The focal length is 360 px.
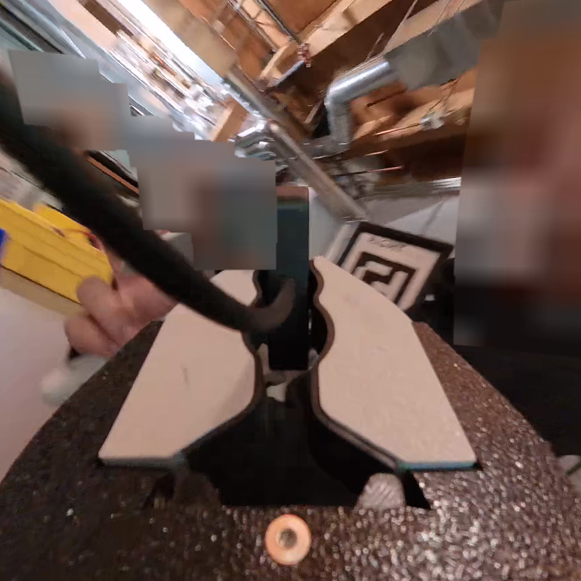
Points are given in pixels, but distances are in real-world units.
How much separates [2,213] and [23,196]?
4016 millimetres

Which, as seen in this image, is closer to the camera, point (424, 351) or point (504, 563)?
point (504, 563)

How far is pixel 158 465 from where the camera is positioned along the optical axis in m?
0.062

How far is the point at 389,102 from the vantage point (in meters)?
3.755

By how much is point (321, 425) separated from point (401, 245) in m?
0.766

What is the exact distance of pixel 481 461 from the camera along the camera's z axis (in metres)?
0.063

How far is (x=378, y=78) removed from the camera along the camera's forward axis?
2527 millimetres

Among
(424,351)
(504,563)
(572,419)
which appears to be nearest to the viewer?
(504,563)

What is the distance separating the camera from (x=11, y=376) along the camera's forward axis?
339 mm

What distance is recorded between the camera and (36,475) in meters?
0.060

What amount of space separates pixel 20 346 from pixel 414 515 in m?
0.476

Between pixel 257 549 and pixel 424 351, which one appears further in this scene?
pixel 424 351

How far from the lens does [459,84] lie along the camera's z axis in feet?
9.273

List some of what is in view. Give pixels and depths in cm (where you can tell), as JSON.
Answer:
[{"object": "black cable", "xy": [91, 194]}, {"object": "dark switch", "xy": [291, 279], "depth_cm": 11.5}]

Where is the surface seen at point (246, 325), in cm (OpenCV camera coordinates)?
(-0.9, 0.7, 7.3)

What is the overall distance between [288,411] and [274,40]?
446.0 cm

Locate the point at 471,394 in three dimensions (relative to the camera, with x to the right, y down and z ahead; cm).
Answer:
(3.7, 2.1, 7.4)

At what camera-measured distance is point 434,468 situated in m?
0.062
